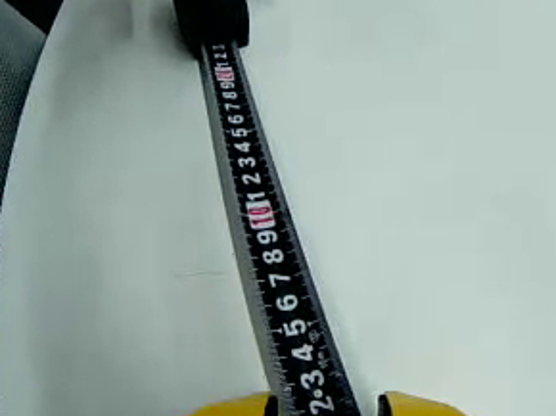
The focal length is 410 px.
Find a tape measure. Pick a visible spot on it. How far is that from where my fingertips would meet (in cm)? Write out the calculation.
Where the fingertips would meet: at (344, 391), depth ≈ 12.5 cm
Tape measure: at (307, 372), depth ≈ 13.4 cm
Ahead = object depth - fingertip depth = 13.4 - 12.5 = 0.9 cm
Right of the fingertips ≈ -1.3 cm
Down from the fingertips ≈ -0.3 cm
Straight-line distance = sqrt(ahead^2 + right^2 + down^2) = sqrt(0.9^2 + (-1.3)^2 + (-0.3)^2) = 1.6 cm
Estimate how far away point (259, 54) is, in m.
0.243
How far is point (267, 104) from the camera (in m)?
0.218
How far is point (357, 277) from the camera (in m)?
0.165
